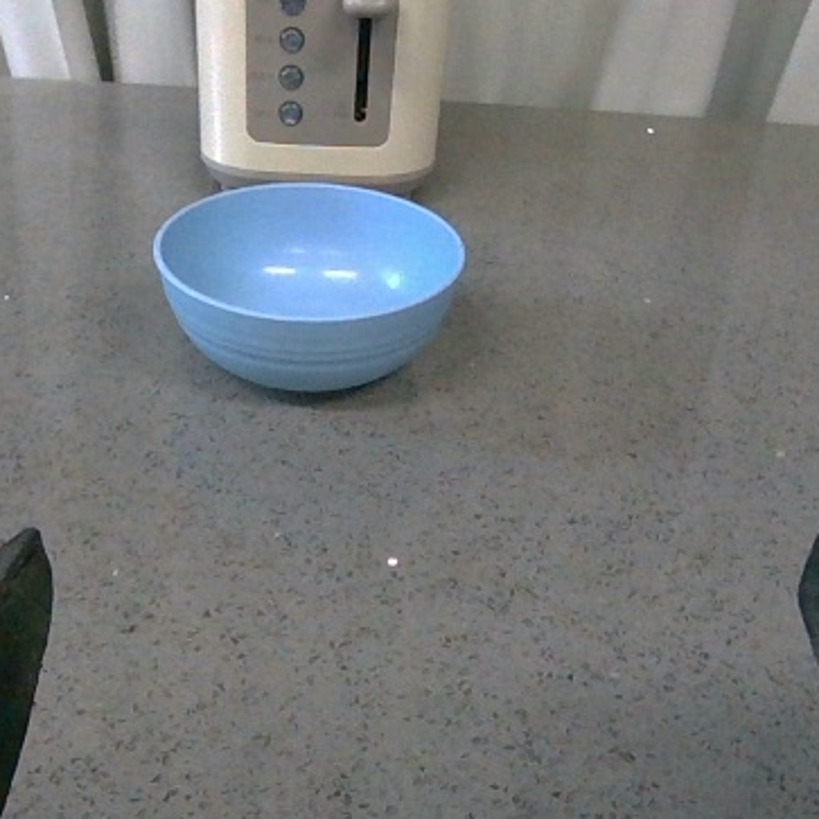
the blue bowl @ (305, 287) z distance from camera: 45.6 cm
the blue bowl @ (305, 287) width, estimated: 11.5 cm
